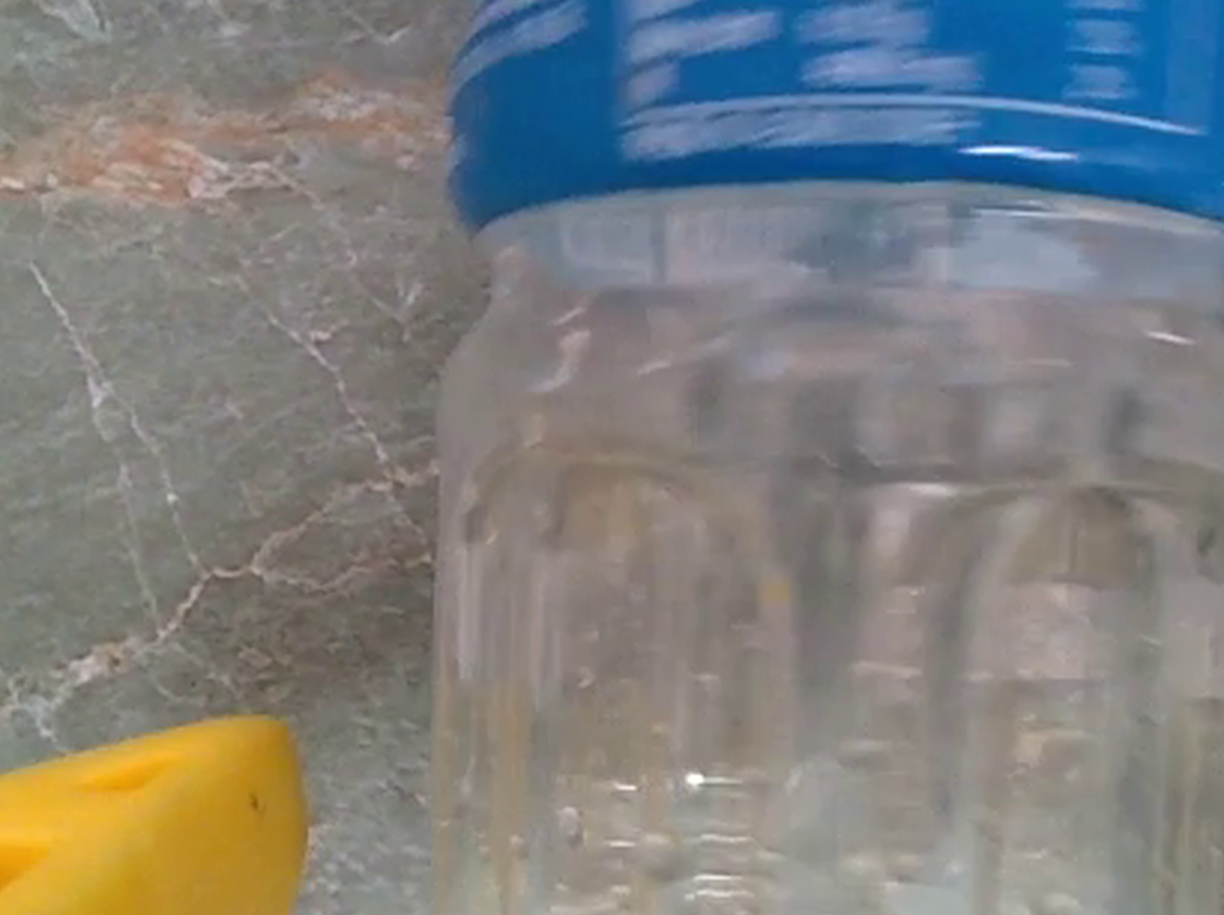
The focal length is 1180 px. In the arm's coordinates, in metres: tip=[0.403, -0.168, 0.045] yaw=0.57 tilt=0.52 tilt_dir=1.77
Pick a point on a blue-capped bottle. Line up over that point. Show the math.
Blue-capped bottle: pixel (884, 103)
Going straight down, the gripper lands at: (742, 781)
Error right in the image ≈ 0.003 m
Error up in the image ≈ 0.048 m
Image right, in the arm's axes = (cos(yaw), sin(yaw)) = (cos(0.57), sin(0.57)) = (0.842, 0.540)
Image up, in the arm's axes = (-sin(yaw), cos(yaw)) = (-0.540, 0.842)
Move = error right × image right + error up × image up = 0.003 × (0.842, 0.540) + 0.048 × (-0.540, 0.842) = (-0.023, 0.042) m
New position = tip + move = (0.403, -0.168) + (-0.023, 0.042) = (0.380, -0.126) m
Distance to move = √((-0.023)² + 0.042²) = 0.048 m
Lined up before the move (within 0.02 m)? 0.048 ≥ 0.02, so no
